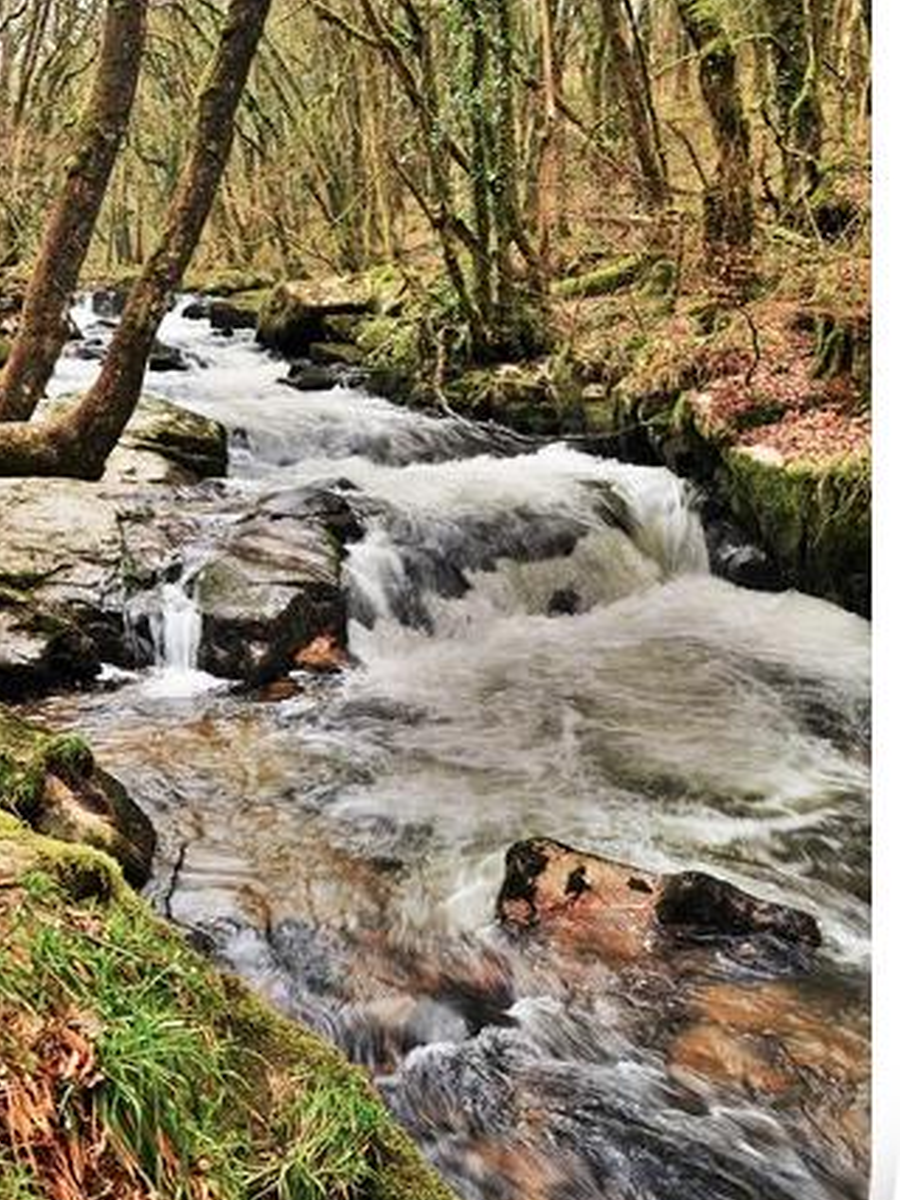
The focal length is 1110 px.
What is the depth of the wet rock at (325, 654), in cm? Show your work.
Edges: (293, 660), (349, 660)
Actual size ≈ 22.9 cm
Size in the image = 349 - 293 = 56 px
Distance from the camera = focal length · actual size / size in the image = 1110 · 22.9 / 56 = 453.9 cm
